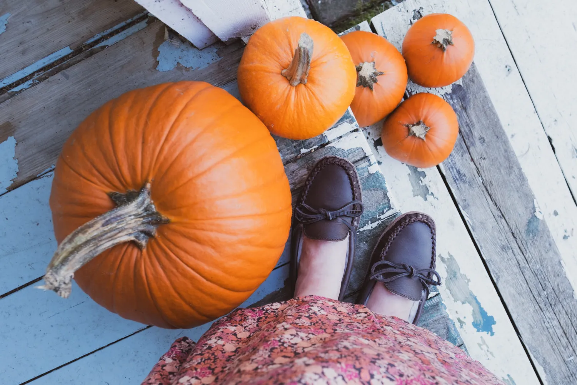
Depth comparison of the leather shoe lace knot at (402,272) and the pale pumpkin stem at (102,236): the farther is the leather shoe lace knot.
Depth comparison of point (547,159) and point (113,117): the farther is point (547,159).
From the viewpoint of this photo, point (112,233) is 481 mm away.
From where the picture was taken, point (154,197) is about 518 mm away.
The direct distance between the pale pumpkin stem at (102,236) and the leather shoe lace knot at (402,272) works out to 466 mm.
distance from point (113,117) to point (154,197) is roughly 116 mm
